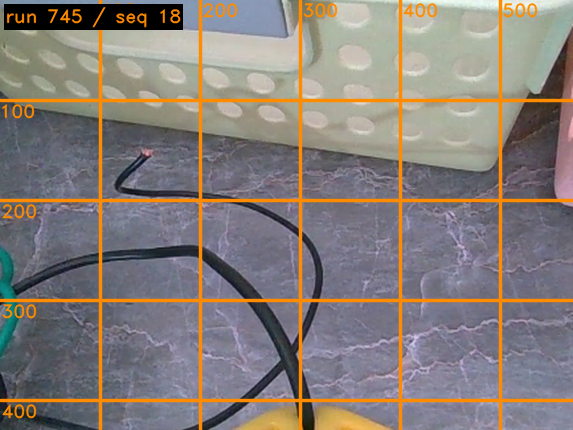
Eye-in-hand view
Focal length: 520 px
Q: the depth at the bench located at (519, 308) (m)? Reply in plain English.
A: Maybe 0.150 m.
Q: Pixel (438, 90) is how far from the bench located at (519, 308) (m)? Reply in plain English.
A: Around 0.069 m.
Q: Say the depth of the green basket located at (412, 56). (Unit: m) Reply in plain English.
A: The green basket located at (412, 56) sits about 0.126 m away.
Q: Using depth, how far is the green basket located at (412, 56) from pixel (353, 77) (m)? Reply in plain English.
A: They're about 0.019 m apart.
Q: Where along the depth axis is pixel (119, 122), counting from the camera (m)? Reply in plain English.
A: Estimated at 0.209 m.
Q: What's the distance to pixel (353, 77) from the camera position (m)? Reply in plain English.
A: It's 0.140 m away.
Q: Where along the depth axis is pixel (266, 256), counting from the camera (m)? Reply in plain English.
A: 0.172 m or so.
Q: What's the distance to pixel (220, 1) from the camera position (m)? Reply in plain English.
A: Approximately 0.114 m.
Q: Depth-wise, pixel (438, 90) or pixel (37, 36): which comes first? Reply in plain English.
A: Pixel (438, 90), by the look of it.
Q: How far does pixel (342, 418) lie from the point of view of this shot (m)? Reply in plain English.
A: Approximately 0.083 m.
